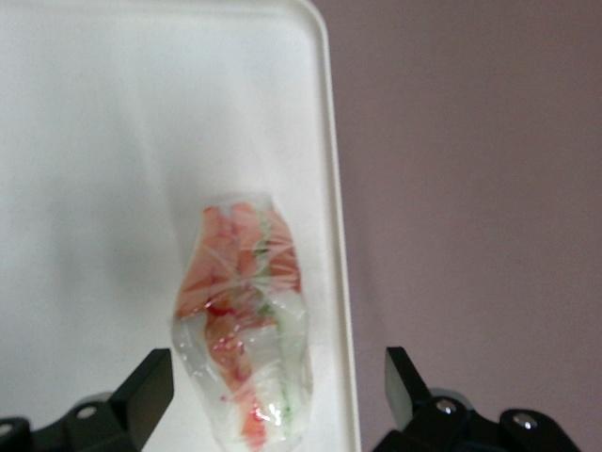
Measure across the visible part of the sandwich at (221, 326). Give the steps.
True span ≈ 7.0 cm
Edge pixels: (172, 331), (306, 320)
Apparent span = sqrt((306 - 172)^2 + (331 - 320)^2) = 134 px
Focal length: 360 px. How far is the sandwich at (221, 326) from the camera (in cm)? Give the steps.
Depth = focal length * true span / apparent span = 360 * 7.0 / 134 = 18.8 cm
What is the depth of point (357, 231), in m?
0.247
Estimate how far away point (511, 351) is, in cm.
26.3
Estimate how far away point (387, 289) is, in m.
0.248
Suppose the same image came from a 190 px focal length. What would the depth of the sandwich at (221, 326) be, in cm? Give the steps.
Depth = focal length * true span / apparent span = 190 * 7.0 / 134 = 9.9 cm
